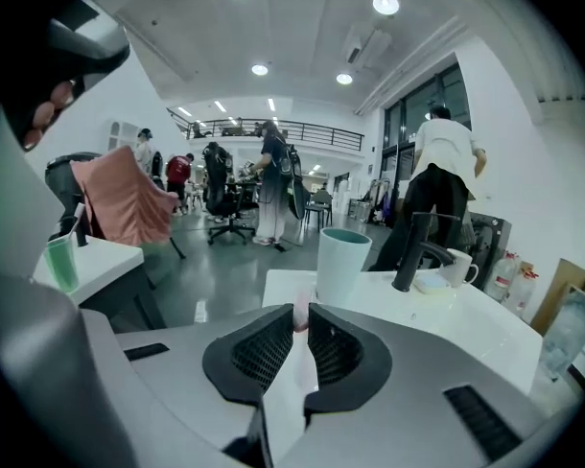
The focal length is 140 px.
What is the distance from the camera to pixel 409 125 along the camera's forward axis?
2969 mm

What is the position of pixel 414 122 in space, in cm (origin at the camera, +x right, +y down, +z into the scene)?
(346.4, -325.7, 271.7)

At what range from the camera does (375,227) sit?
3605 millimetres

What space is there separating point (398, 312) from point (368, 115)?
23.646 feet

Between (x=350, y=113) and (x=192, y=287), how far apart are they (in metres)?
7.502

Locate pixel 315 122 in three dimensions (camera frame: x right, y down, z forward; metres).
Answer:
(0.911, -4.598, 5.040)

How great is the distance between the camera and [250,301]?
2.784ft

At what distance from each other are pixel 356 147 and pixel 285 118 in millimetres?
3330

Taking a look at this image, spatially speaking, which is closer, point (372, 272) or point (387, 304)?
point (387, 304)

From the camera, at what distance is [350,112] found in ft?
15.885

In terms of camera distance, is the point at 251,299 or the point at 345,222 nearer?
the point at 251,299

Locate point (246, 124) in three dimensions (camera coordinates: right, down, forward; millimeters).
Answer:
(-1970, -4626, 5159)

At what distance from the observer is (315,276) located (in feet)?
1.001

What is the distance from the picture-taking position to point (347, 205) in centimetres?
575.0

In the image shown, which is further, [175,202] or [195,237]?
[195,237]

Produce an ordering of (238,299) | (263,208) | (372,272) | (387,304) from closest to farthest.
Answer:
1. (387,304)
2. (372,272)
3. (238,299)
4. (263,208)

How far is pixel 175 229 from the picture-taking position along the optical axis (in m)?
2.000

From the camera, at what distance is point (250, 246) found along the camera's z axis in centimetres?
165.6

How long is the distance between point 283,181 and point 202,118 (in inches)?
313.81

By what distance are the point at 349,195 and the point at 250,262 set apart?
5506 mm

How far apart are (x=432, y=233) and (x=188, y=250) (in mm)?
3604

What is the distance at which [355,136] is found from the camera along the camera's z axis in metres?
5.124

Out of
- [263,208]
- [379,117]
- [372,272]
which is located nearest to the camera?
[372,272]
